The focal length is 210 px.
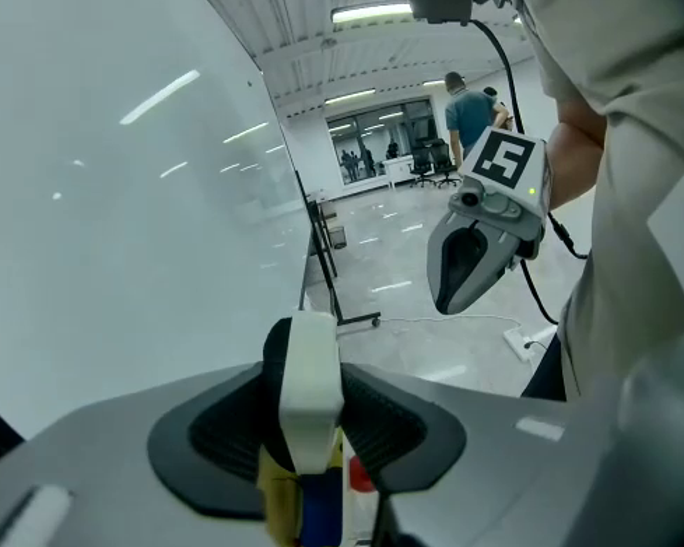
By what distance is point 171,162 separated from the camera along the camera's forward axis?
149 mm

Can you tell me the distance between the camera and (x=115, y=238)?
0.09m

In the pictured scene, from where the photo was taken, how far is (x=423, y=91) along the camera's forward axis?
3.94 metres

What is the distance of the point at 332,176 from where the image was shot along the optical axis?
4.56 m

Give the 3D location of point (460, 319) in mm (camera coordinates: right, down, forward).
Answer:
(850, 328, 1443)

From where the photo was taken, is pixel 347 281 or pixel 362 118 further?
pixel 362 118

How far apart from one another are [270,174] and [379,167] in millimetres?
4881

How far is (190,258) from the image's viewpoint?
16.3 centimetres

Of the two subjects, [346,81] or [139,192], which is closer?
[139,192]

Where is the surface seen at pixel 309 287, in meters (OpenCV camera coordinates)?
(-0.332, 0.148, 2.174)

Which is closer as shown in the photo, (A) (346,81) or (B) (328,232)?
(B) (328,232)

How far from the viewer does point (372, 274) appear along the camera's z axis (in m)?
2.18

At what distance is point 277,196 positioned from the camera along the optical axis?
1.823 ft

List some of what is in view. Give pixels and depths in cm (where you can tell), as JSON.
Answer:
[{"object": "eraser", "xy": [311, 377], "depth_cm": 7.6}, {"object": "box", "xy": [280, 523]}]

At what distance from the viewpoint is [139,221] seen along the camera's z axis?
107 millimetres

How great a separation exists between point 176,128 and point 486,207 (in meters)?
0.35

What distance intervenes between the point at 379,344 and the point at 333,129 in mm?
4535
